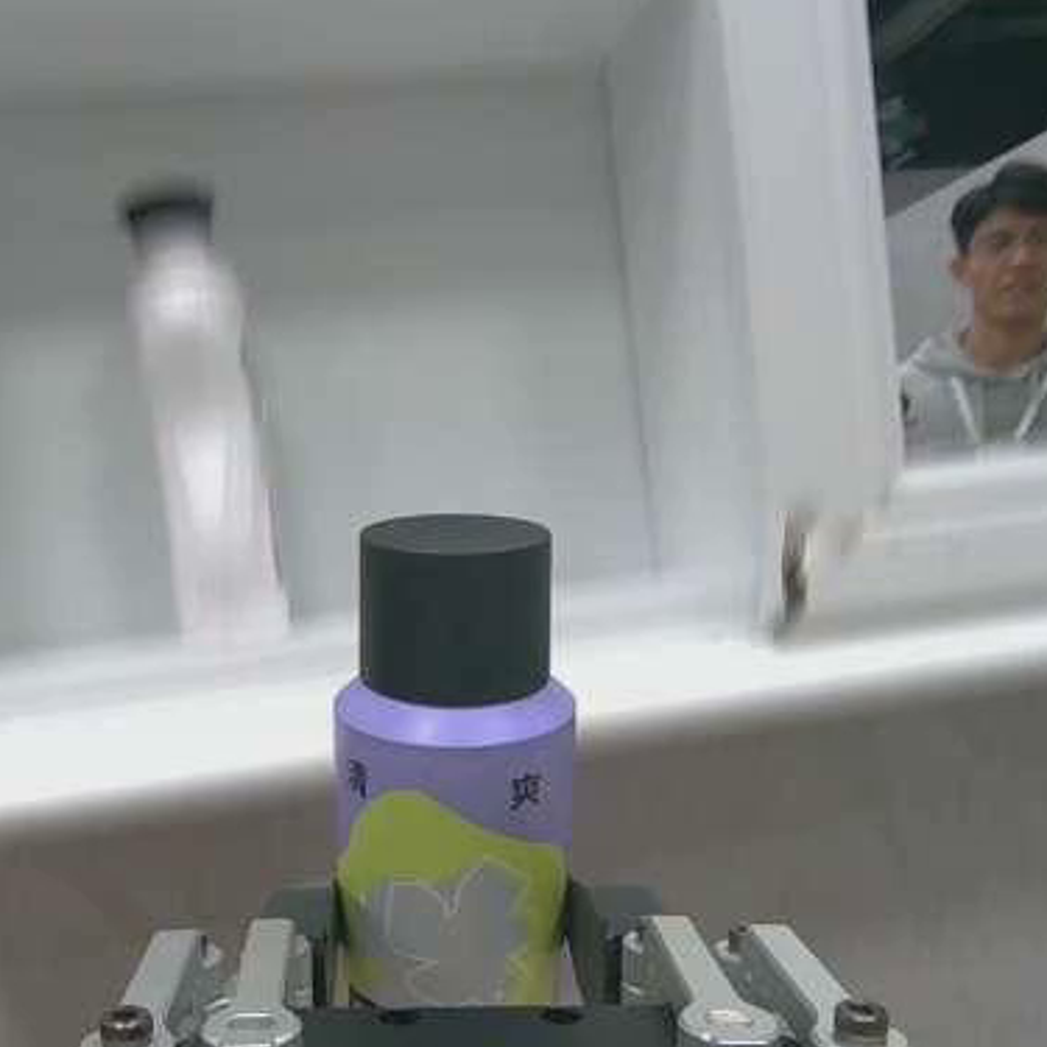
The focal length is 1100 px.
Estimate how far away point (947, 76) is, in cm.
36.9
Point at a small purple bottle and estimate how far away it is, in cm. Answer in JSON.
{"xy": [453, 721], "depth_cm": 18.3}
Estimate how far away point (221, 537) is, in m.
0.356
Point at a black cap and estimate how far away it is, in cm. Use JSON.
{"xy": [180, 199], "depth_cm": 35.4}
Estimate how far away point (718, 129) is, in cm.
34.4
